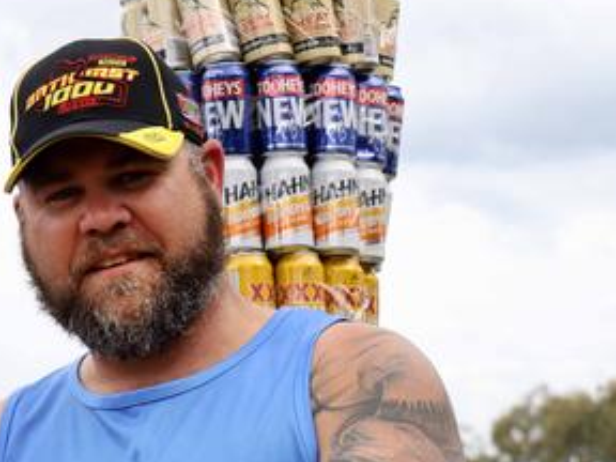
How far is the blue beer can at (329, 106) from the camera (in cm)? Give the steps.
Edges: (332, 65), (334, 156)
Real size ~ 17.4 cm
Size in the image = sqrt((334 - 332)**2 + (156 - 65)**2) = 91 px
Focal length ~ 2320 px
Distance = focal length * real size / size in the image = 2320 * 17.4 / 91 = 443.6 cm
